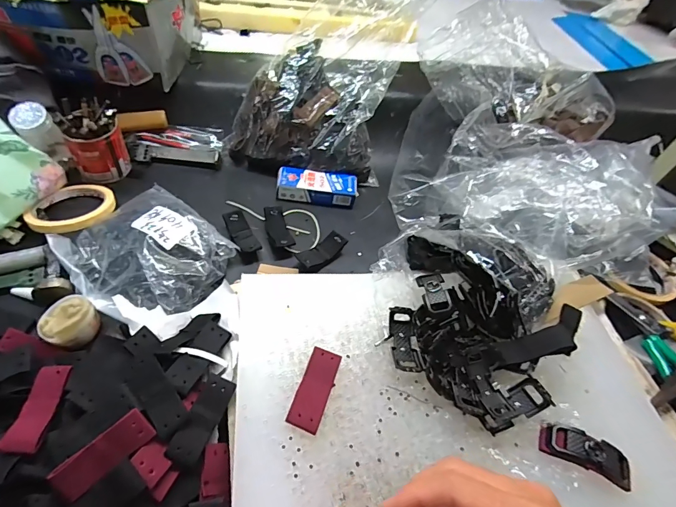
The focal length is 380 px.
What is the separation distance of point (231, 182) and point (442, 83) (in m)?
0.364

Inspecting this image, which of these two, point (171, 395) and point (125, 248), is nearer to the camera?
point (171, 395)

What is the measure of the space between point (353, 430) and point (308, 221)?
0.888ft

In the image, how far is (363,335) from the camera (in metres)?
0.351

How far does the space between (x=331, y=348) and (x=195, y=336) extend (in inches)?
4.78

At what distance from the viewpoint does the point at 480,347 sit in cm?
33.6

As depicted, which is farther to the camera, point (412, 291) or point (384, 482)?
point (412, 291)

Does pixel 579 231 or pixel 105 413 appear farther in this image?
pixel 579 231

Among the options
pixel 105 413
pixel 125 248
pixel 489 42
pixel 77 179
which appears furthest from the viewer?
pixel 489 42

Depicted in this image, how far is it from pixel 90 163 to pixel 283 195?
0.798 ft

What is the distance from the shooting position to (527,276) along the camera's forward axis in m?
0.385

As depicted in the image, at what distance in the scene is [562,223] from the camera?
1.511ft

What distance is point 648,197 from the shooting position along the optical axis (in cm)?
42.3

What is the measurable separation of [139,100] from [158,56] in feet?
0.263

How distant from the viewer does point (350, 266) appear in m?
0.461

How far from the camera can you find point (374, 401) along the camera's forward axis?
12.50 inches

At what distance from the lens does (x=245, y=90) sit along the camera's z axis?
54.6 centimetres

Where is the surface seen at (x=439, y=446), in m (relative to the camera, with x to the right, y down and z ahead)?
(0.077, 0.150, 0.305)

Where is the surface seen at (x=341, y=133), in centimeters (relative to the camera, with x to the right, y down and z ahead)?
(0.2, -16.0, 51.3)

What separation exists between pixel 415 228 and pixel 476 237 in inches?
2.86

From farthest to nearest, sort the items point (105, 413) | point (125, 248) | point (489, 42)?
point (489, 42)
point (125, 248)
point (105, 413)

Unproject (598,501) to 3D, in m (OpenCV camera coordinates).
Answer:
(0.191, 0.183, 0.301)

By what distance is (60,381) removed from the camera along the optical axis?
0.292 metres
